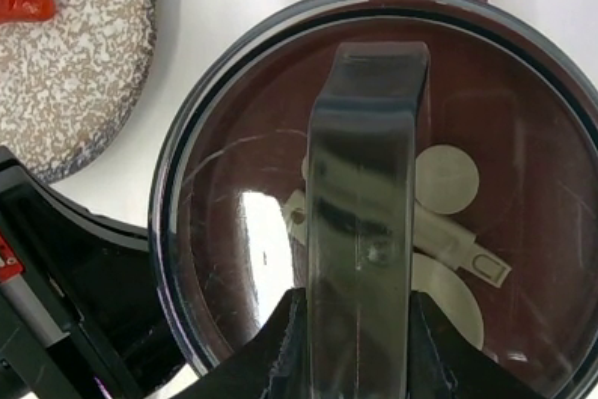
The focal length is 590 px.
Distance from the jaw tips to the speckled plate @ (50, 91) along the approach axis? about 283 mm
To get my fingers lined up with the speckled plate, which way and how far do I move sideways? 237 mm to the left
